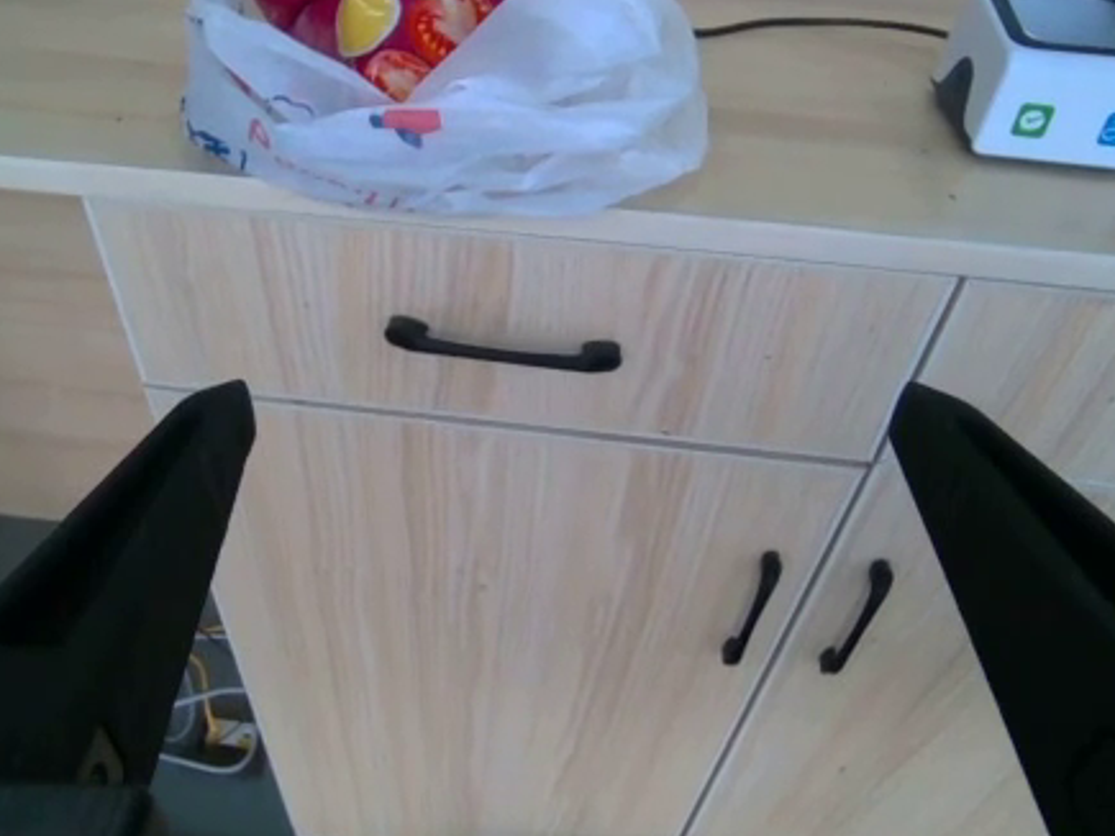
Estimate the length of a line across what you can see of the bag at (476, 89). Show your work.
Actual span ≈ 24.6 cm
Edges: (188, 89), (701, 89)
Span in the image = 701 - 188 = 513 px
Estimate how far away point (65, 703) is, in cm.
7.3
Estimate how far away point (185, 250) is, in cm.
44.9
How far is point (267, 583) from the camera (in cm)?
65.3
